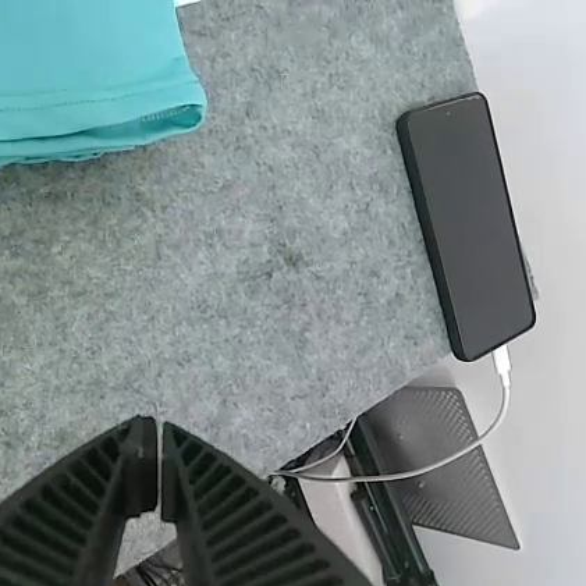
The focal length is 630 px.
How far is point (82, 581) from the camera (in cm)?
8.6
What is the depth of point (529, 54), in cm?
67.7
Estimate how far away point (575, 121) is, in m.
0.671
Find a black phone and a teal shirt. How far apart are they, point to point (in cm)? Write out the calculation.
Black phone: at (468, 222), depth ≈ 41.3 cm
Teal shirt: at (0, 68), depth ≈ 24.0 cm
Offset in the image plane ≈ 25.3 cm
Depth offset = 41.3 - 24.0 = 17.3 cm
Straight-line distance = sqrt(offset in the image plane^2 + depth offset^2) = sqrt(25.3^2 + 17.3^2) = 30.6 cm
